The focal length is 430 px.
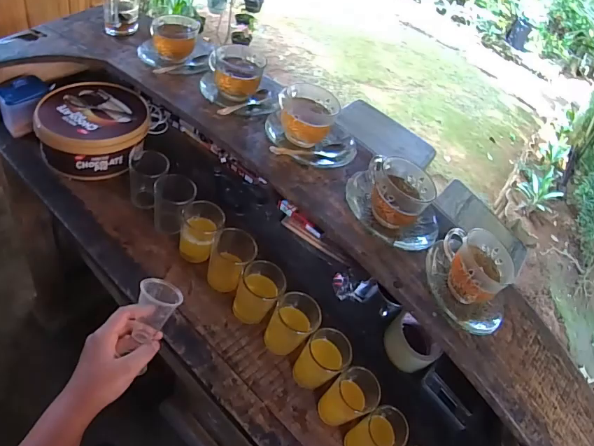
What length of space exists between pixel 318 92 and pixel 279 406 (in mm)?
453

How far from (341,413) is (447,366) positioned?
20.4 centimetres

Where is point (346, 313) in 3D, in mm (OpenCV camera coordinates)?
(81, 137, 667)

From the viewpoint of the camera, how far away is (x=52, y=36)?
0.72 meters

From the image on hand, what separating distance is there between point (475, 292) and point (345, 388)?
0.21 m

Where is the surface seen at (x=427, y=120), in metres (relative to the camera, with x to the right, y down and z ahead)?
(1.315, -1.016, 4.026)

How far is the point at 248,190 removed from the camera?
0.77 metres

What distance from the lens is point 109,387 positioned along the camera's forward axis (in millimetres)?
375

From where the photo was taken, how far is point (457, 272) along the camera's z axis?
0.53 m

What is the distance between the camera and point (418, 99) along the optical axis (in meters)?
4.39

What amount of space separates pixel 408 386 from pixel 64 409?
0.48 meters

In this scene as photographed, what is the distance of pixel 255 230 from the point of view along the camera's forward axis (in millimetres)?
715

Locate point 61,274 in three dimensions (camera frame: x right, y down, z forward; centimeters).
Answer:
(-70.9, 14.2, 116.1)

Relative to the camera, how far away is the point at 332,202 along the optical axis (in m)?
0.59

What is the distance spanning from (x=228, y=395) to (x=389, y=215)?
312mm

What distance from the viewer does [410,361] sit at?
621mm

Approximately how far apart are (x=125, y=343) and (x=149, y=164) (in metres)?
0.41

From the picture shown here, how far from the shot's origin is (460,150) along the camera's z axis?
3.84 metres
